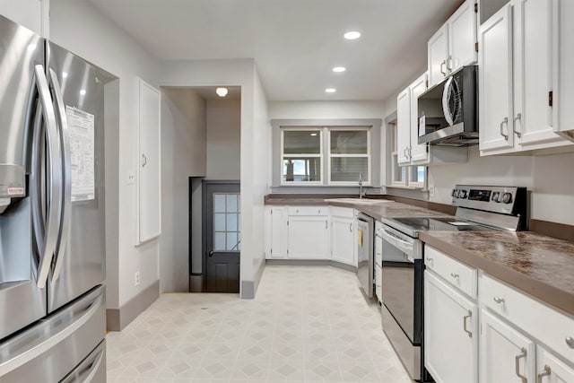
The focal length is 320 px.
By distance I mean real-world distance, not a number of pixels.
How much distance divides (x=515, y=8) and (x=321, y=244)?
3.52 metres

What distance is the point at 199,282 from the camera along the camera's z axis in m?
5.05

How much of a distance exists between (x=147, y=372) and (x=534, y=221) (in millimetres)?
2499

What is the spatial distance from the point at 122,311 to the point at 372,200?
11.7 feet

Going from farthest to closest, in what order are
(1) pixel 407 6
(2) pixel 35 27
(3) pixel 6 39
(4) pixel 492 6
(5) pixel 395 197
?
(5) pixel 395 197, (1) pixel 407 6, (4) pixel 492 6, (2) pixel 35 27, (3) pixel 6 39

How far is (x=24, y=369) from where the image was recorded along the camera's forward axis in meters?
1.01

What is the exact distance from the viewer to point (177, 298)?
340cm

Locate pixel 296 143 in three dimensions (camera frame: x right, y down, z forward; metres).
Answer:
(0.15, -0.80, 5.34)

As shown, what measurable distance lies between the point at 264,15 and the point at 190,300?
2713mm

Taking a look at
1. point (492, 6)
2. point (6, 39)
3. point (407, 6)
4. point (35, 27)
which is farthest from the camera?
point (407, 6)

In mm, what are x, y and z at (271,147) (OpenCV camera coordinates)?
(-250, -699, 5168)

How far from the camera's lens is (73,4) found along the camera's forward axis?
7.03 feet

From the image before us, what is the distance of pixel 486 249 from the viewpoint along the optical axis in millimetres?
1452

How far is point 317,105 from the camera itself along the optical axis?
16.9ft

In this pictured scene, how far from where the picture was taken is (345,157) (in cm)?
529

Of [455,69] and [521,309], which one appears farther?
[455,69]

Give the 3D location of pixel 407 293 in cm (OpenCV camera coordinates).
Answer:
(77, 65, 206)

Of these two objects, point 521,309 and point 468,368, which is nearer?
point 521,309

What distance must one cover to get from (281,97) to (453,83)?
3.15m

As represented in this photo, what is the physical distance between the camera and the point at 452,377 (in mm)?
1562

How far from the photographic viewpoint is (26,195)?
107 centimetres

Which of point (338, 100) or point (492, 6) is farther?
point (338, 100)

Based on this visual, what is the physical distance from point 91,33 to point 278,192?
3.37m
